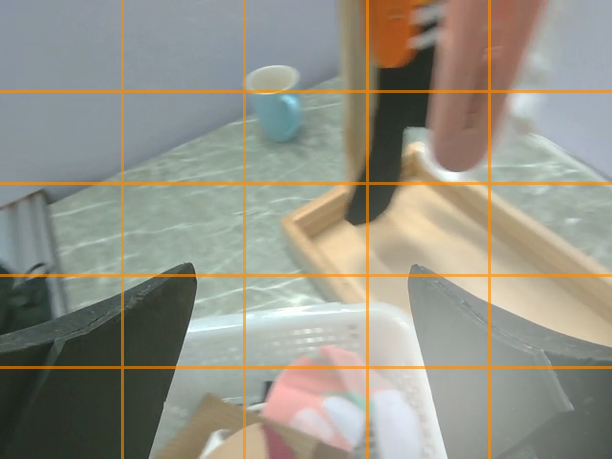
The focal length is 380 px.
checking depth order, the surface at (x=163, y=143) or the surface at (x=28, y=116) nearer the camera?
The surface at (x=28, y=116)

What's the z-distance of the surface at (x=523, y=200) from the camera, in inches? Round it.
About 20 inches

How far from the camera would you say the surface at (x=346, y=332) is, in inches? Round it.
About 13 inches

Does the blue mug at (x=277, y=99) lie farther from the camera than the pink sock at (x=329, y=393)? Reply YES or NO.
YES

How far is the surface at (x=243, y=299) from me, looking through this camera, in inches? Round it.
About 18 inches

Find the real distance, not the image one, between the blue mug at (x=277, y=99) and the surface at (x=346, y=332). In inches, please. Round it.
About 15 inches

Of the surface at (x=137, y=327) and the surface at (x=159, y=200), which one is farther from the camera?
The surface at (x=159, y=200)

